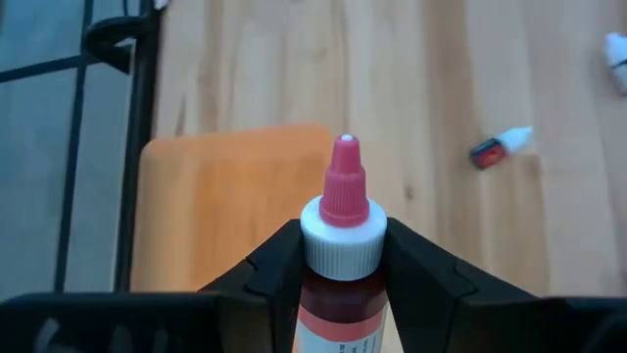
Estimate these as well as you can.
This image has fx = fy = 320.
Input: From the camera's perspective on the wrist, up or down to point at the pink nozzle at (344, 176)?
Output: up
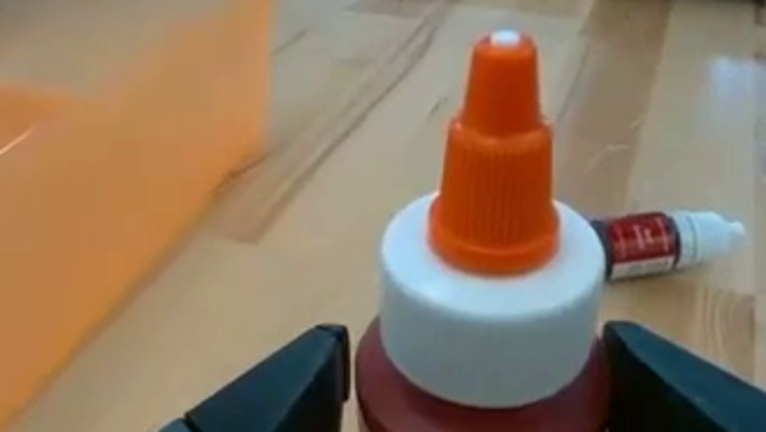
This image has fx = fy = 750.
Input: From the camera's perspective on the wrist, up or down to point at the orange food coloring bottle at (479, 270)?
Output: up
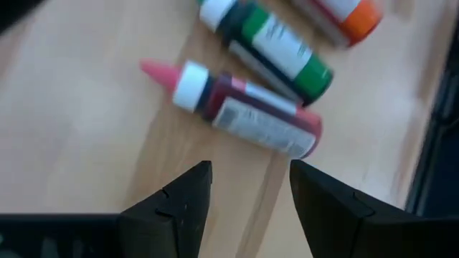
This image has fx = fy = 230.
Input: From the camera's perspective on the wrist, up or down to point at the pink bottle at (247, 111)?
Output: up
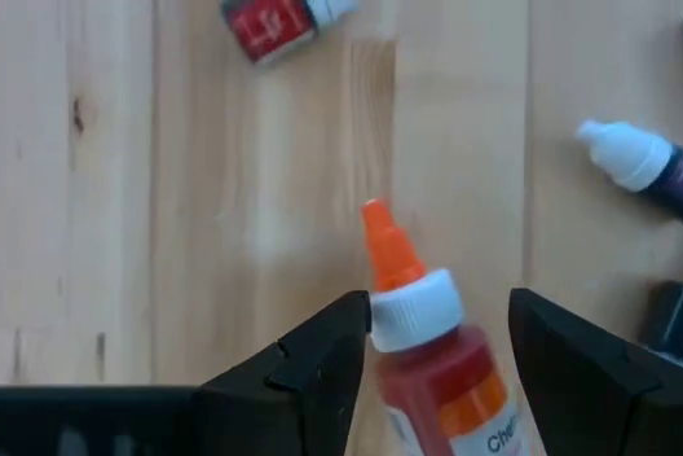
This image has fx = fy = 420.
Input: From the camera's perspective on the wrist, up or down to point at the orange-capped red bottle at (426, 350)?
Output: down
